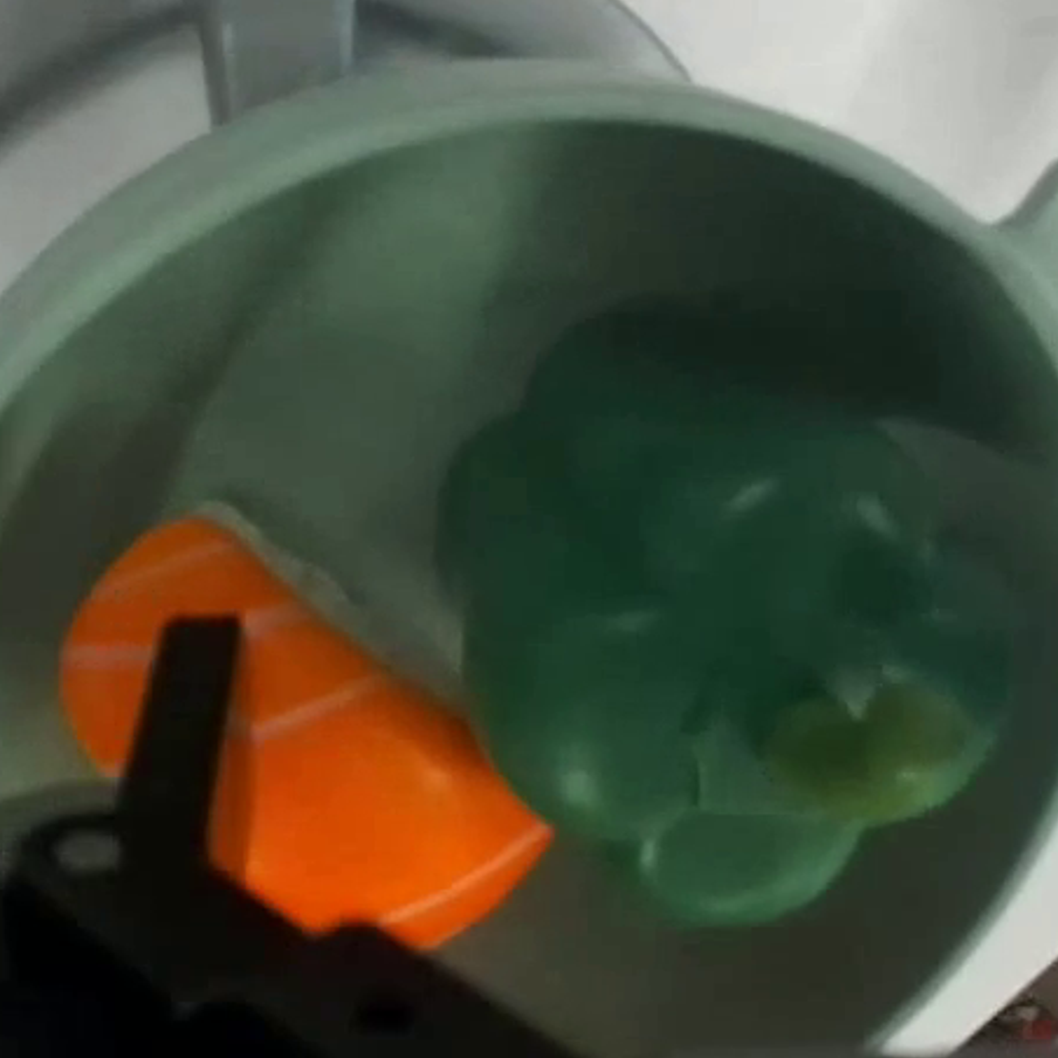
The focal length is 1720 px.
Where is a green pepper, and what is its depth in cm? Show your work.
Position in the image: (696, 567)
Edges: (538, 814), (889, 419)
Span in the image = √((889 − 538)² + (814 − 419)²) = 528 px
Physical span ≈ 4.7 cm
Distance = focal length × physical span ÷ span in the image = 1720 × 4.7 ÷ 528 = 15.3 cm
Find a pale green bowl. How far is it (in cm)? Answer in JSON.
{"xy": [438, 99], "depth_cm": 12.8}
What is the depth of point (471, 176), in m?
0.162
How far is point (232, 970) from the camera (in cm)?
9.7
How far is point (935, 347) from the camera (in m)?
0.159
